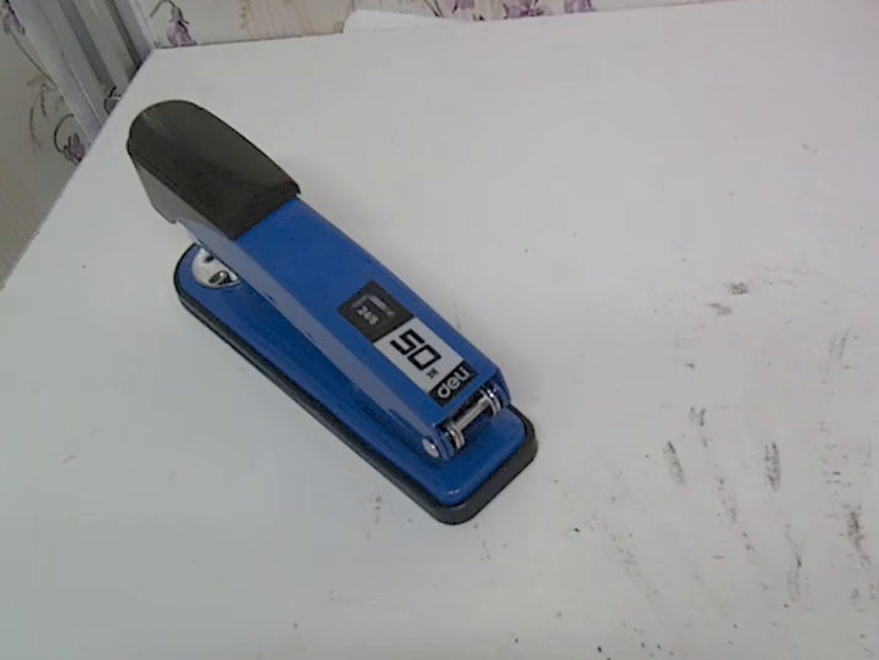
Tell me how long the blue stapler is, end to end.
15.1 centimetres.
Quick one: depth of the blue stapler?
22.2 centimetres.
